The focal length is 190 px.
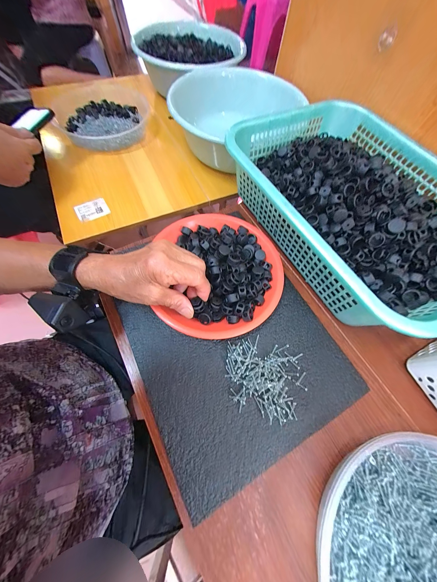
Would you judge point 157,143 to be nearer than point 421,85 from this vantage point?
No

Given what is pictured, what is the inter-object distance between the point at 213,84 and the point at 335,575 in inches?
32.47

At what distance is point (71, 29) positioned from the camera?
37.11 inches

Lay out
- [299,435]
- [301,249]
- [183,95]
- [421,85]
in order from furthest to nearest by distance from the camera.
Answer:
1. [183,95]
2. [421,85]
3. [301,249]
4. [299,435]

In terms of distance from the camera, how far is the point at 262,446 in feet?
0.713

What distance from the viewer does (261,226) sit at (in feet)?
1.172

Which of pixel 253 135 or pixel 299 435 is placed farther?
pixel 253 135

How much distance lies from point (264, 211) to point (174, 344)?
251 millimetres

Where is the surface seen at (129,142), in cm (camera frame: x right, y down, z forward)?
(-21.6, -36.1, 47.0)

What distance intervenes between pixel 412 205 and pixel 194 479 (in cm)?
41.3

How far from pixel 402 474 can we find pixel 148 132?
0.748 meters

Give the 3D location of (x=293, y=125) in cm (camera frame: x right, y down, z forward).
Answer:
(13.8, -30.7, 35.7)

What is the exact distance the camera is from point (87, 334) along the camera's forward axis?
359 mm

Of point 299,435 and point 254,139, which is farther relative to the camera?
point 254,139

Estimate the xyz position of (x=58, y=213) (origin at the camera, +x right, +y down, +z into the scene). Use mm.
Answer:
(-372, -181, 451)

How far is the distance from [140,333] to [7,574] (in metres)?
0.205

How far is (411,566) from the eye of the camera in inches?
7.13

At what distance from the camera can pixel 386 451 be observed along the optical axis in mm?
222

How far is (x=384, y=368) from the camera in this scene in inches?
10.65

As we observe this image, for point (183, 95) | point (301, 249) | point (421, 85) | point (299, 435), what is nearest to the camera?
point (299, 435)

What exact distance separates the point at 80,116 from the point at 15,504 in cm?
70.1

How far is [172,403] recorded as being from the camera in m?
0.227

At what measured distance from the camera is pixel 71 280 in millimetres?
213
